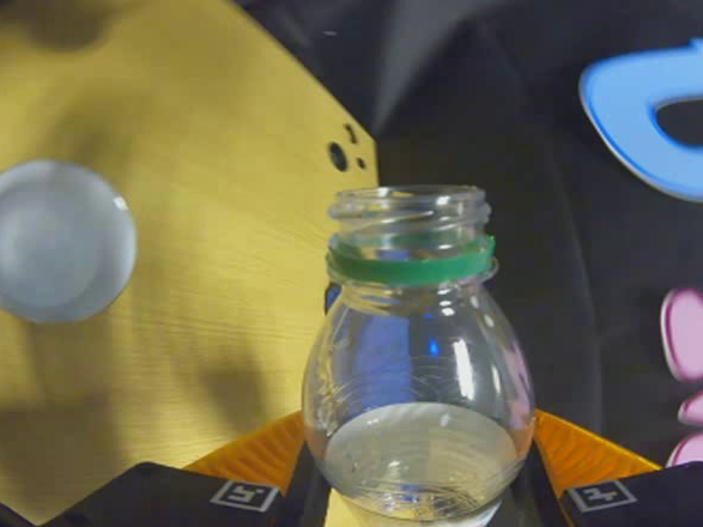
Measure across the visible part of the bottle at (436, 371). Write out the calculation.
True size ≈ 5.8 cm
Opposite edges: (305, 371), (526, 371)
Size in the image = 526 − 305 = 221 px
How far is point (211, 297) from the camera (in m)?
0.218
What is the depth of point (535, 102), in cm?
56.5
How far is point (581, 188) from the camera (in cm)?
52.3
